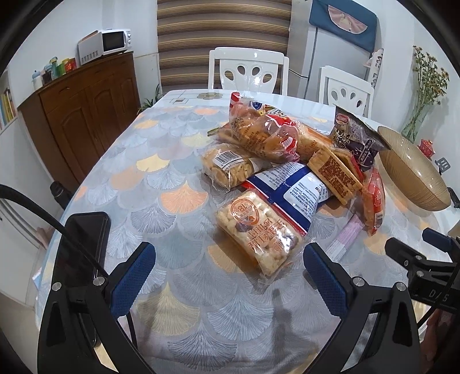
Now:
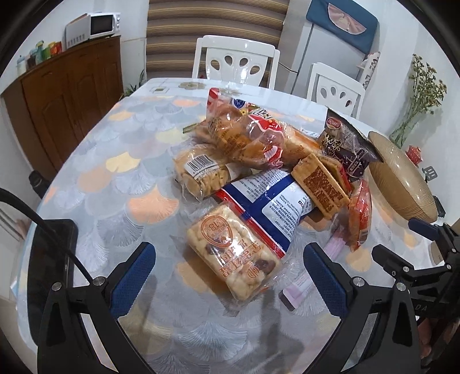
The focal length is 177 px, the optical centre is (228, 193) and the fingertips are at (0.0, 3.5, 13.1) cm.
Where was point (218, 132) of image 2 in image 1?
[240, 130]
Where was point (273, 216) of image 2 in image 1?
[294, 200]
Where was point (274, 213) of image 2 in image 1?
[295, 197]
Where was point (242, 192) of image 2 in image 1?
[265, 182]
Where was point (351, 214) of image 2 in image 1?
[365, 199]
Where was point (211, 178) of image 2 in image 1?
[237, 170]
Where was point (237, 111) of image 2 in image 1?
[255, 112]
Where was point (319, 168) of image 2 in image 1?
[331, 157]
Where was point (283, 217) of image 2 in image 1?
[303, 201]
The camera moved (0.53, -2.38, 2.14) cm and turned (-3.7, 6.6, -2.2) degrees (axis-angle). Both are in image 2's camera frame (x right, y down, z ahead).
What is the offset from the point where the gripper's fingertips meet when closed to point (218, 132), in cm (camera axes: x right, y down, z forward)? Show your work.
Same point in image 1: (240, 130)
Lens distortion: small
With the camera's turn undone = (240, 130) rotated by (3.7, -6.6, 2.2) degrees = (222, 117)
Parallax in y = 117 - 132 = -15 px
Pixels from centre = 117 - 193 = -76 px
Depth = (focal length * move down - pixels from centre * move ahead) / parallax = (177 * (-2.38) - (-76) * 2.14) / (-15) = (-421.26 - (-162.64)) / (-15) = -258.62 / (-15) = 17.2 cm
Right of the camera ≈ -1.1 cm
Down from the camera ≈ -6.2 cm
Offset = (right, down, depth) - fingertips = (-1.1, -6.2, 17.2) - (0.0, 3.5, 13.1) = (-1.1, -9.7, 4.1) cm
Would the fingertips close on that exact spot? no
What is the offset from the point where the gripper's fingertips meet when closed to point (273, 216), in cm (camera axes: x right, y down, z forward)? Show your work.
Same point in image 1: (294, 200)
Lens distortion: small
With the camera's turn undone = (294, 200) rotated by (3.7, -6.6, 2.2) degrees = (272, 191)
Parallax in y = 191 - 216 = -25 px
Pixels from centre = 191 - 193 = -2 px
Depth = (focal length * move down - pixels from centre * move ahead) / parallax = (177 * (-2.38) - (-2) * 2.14) / (-25) = (-421.26 - (-4.28)) / (-25) = -416.98 / (-25) = 16.7 cm
Right of the camera ≈ 4.4 cm
Down from the camera ≈ 2.3 cm
Offset = (right, down, depth) - fingertips = (4.4, 2.3, 16.7) - (0.0, 3.5, 13.1) = (4.4, -1.2, 3.6) cm
Would the fingertips close on that exact spot? no
